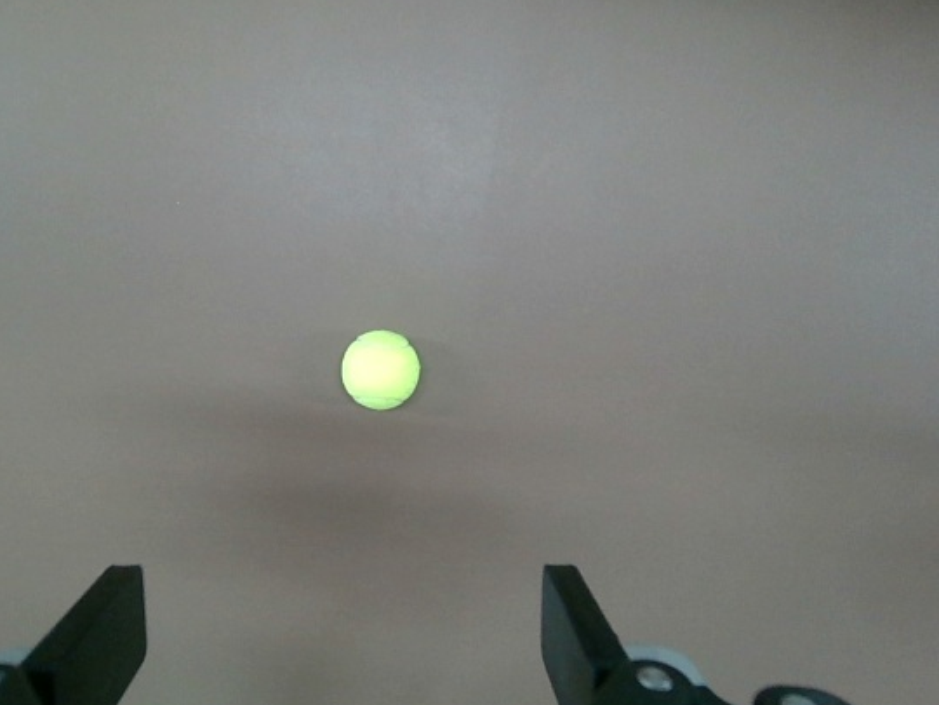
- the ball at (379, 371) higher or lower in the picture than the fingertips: higher
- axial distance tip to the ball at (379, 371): 38.4 centimeters
